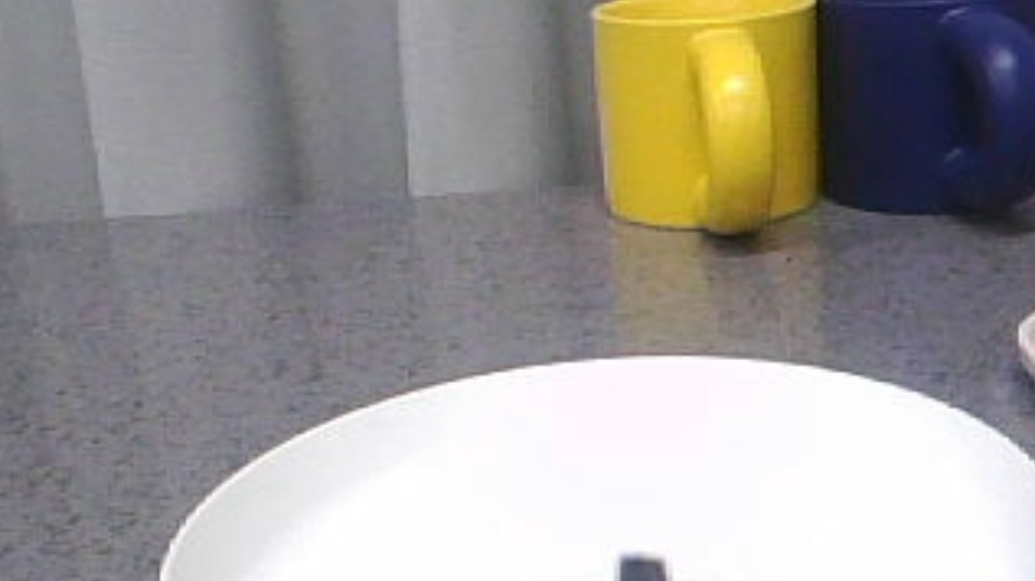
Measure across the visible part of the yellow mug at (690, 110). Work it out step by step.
Physical span ~ 8.2 cm
Edges: (601, 113), (813, 108)
Span in pixels = sqrt((813 - 601)**2 + (113 - 108)**2) = 212 px
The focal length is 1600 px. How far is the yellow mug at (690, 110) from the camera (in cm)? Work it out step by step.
Depth = focal length * physical span / span in pixels = 1600 * 8.2 / 212 = 61.9 cm
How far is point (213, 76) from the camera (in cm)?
69.5
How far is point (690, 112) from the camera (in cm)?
59.6
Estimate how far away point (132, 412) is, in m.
0.47
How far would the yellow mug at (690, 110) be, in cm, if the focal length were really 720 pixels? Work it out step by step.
Depth = focal length * physical span / span in pixels = 720 * 8.2 / 212 = 27.8 cm
